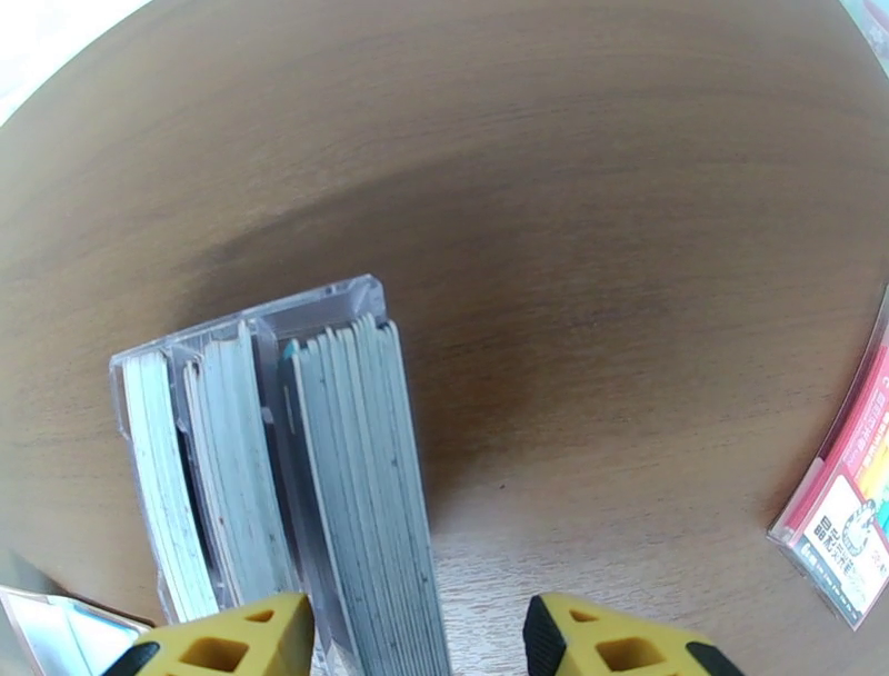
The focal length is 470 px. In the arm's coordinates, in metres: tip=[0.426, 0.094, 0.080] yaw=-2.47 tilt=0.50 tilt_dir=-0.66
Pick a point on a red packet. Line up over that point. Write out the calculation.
Red packet: at (812, 536)
Going straight down, the gripper lands at: (470, 512)
Gap right in the picture ≈ 0.140 m
Gap up in the picture ≈ -0.017 m
Picture right, in the arm's axes = (cos(yaw), sin(yaw)) = (cos(-2.47), sin(-2.47)) = (-0.783, -0.622)
Picture up, in the arm's axes = (-sin(yaw), cos(yaw)) = (0.622, -0.783)
Move = gap right · picture right + gap up · picture up = 0.140 · (-0.783, -0.622) + (-0.017) · (0.622, -0.783) = (-0.120, -0.074) m
Target = tip + move = (0.426, 0.094) + (-0.120, -0.074) = (0.306, 0.020) m
Length of the move = √((-0.120)² + (-0.074)²) = 0.141 m
Lined up before the move (within 0.02 m)? 0.141 ≥ 0.02, so no
